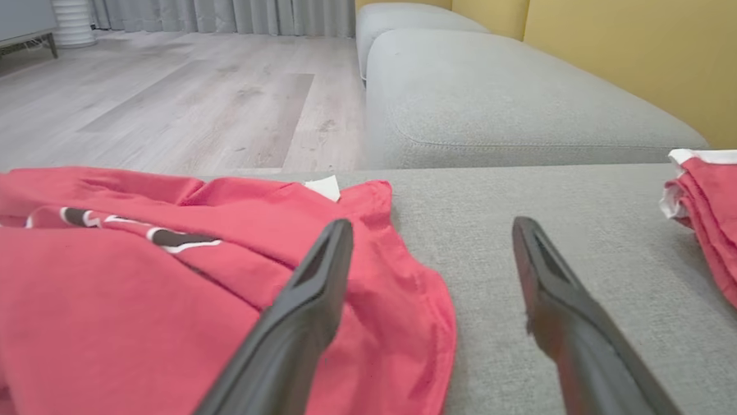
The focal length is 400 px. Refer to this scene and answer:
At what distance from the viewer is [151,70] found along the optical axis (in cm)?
224.9

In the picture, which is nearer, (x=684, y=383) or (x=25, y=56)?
(x=684, y=383)

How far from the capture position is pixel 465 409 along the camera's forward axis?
0.165 metres

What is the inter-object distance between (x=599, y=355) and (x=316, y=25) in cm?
367.6

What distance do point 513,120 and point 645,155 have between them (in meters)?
0.212

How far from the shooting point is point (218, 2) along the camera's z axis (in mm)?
3265

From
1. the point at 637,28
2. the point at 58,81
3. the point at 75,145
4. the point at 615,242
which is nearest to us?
the point at 615,242

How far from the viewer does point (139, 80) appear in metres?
2.067

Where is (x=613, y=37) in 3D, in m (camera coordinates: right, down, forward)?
(0.619, -0.433, 0.922)

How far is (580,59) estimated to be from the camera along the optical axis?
3.499ft

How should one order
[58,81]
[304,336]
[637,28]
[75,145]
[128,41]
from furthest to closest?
[128,41]
[58,81]
[75,145]
[637,28]
[304,336]

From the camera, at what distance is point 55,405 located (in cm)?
13.6

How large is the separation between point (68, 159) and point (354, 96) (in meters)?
1.094

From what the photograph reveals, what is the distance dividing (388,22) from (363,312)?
1.707 m

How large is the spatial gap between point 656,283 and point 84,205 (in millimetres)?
320

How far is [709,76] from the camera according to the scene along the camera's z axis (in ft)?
2.103

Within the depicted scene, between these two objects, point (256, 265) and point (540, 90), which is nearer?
point (256, 265)

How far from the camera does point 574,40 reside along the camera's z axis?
3.624 feet

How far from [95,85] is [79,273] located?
221.4 centimetres

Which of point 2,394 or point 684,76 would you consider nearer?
point 2,394

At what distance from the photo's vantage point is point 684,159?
22.7 centimetres

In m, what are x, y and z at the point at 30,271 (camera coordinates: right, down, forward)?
(-0.128, 0.024, 0.170)

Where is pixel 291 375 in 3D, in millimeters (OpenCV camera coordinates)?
(-12, 26, 66)
